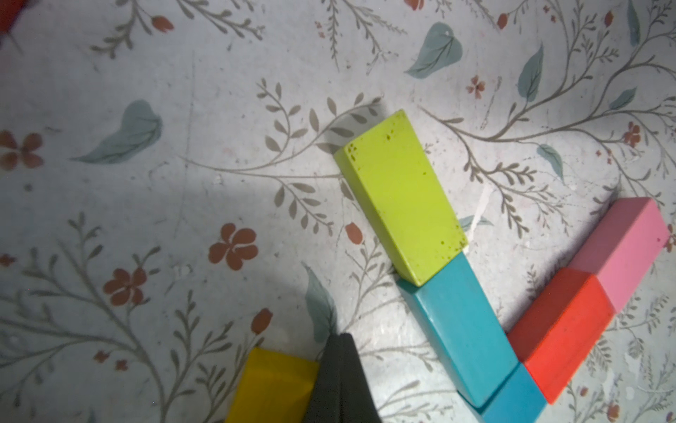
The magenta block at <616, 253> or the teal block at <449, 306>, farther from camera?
Comparing how far the magenta block at <616, 253> and the teal block at <449, 306> are from the camera, the farther is the magenta block.

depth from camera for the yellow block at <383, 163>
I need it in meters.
The distance from the camera to the yellow block at <383, 163> is 0.089 m.

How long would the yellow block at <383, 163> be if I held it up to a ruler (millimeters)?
At full length, the yellow block at <383, 163> measures close to 59 mm.

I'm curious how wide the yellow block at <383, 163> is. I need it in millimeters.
Side to side, the width of the yellow block at <383, 163> is about 32 mm.

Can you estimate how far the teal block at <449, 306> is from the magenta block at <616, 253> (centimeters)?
The real-world distance between the magenta block at <616, 253> and the teal block at <449, 306> is approximately 10.9 cm.

